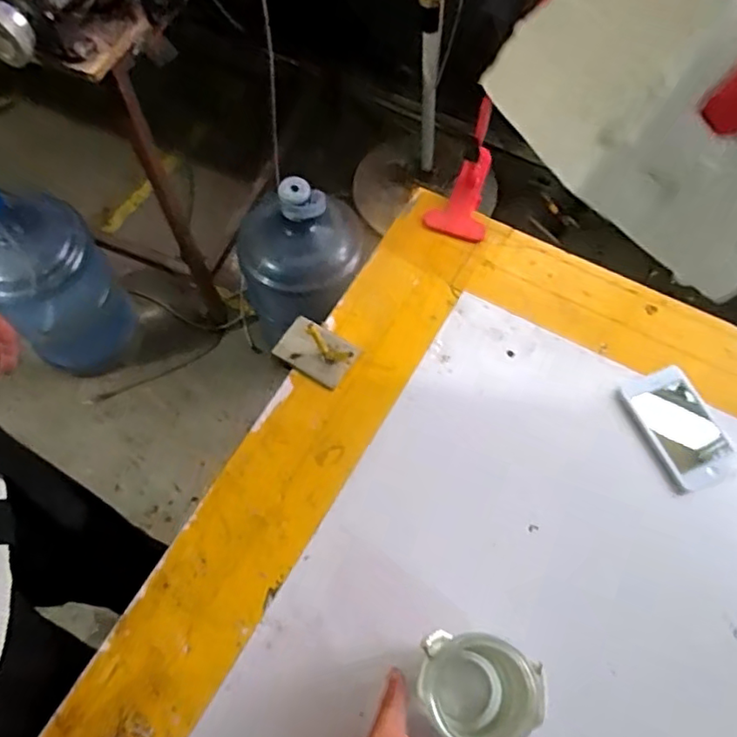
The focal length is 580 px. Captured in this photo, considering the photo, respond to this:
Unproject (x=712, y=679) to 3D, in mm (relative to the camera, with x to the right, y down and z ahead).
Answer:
(298, 271, 480)

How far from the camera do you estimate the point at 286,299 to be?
1.132 metres

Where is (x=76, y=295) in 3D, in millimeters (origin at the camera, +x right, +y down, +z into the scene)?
(-621, -148, 1249)

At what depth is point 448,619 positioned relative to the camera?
50.4cm

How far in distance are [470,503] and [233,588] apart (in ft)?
0.782

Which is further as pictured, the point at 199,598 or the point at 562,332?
the point at 562,332

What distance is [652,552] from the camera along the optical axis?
21.07 inches

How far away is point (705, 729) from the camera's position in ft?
1.511

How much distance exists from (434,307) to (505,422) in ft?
0.496

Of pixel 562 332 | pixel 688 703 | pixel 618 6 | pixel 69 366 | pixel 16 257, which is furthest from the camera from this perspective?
pixel 69 366

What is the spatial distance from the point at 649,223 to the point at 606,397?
1.571 feet

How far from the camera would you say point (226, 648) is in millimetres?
484

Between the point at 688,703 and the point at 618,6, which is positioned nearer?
the point at 618,6

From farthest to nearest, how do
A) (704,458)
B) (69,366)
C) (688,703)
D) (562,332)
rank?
(69,366)
(562,332)
(704,458)
(688,703)

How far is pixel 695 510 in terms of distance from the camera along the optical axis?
550mm

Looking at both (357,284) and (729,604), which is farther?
(357,284)

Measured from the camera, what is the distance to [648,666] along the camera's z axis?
48.9cm

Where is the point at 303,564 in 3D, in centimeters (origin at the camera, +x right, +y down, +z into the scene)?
(-6.1, 18.4, 52.1)

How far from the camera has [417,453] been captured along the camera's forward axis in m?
0.579

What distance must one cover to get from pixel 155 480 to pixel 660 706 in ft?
3.414

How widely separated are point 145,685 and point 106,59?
0.832 meters

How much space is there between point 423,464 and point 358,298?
0.664 ft

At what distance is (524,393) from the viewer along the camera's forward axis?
0.611 m
